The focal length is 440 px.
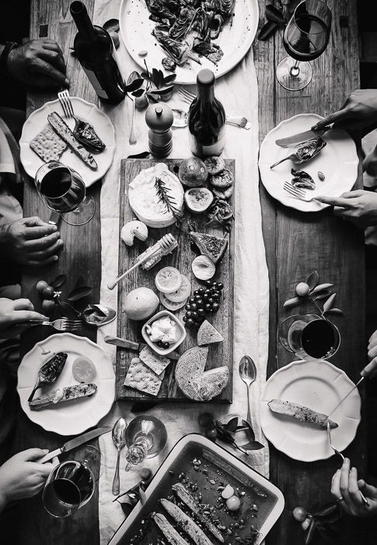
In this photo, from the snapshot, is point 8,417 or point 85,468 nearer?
point 85,468

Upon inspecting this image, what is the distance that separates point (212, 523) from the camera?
1.27 meters

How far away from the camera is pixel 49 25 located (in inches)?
57.4

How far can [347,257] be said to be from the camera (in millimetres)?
1373

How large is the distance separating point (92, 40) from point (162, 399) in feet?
3.44

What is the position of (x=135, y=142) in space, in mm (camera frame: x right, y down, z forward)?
(-171, -420, 1433)

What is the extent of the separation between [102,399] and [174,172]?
28.8 inches

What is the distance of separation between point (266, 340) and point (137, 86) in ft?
2.91

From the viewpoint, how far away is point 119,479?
1307 millimetres

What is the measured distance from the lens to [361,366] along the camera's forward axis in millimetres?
1341

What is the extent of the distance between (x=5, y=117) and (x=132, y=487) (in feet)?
4.43

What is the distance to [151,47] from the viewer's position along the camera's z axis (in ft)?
4.67

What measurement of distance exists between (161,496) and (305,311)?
2.29 feet

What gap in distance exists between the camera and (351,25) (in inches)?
55.9

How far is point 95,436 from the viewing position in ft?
4.34

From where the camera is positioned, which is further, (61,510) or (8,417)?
(8,417)

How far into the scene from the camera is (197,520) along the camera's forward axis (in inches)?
50.6

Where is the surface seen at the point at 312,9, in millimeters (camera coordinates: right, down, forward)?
(365, -774, 1305)

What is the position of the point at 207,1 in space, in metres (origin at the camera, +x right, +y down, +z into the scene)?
(0.06, -0.86, 1.40)

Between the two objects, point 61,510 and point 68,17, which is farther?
point 68,17

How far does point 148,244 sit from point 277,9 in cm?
85
